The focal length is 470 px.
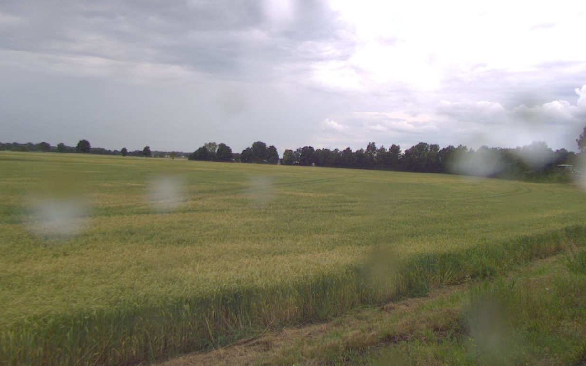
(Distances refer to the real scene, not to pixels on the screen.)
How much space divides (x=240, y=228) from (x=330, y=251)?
14.6 feet

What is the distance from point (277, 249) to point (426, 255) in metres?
3.35

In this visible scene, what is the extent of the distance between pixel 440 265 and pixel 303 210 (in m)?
12.1

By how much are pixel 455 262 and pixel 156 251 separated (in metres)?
6.77

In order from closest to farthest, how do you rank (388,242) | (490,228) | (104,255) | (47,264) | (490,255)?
(47,264) → (104,255) → (490,255) → (388,242) → (490,228)

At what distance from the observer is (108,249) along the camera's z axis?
1071cm

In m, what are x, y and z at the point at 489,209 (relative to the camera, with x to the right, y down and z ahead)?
(11.72, 1.50, 28.48)

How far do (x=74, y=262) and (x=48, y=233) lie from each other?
399 centimetres

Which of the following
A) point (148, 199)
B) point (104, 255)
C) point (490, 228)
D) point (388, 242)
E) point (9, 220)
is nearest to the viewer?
point (104, 255)

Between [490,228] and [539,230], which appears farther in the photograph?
[490,228]

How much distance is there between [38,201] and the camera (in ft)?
70.2

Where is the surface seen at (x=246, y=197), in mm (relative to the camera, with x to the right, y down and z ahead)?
(-2962, 854, 30486)

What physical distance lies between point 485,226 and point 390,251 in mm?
8530

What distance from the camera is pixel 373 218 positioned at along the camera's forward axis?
1952 centimetres

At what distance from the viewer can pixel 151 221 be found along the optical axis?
16.4 metres

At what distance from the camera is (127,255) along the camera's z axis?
1002 centimetres

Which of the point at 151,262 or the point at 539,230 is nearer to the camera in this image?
the point at 151,262

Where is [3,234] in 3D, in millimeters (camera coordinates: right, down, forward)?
(-7519, 1291, 12143)

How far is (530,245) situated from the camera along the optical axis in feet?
46.0

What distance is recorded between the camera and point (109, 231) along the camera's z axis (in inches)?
521

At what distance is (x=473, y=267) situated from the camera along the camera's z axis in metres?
11.1

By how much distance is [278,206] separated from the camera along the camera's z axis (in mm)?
24114

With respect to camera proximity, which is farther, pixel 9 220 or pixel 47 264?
pixel 9 220
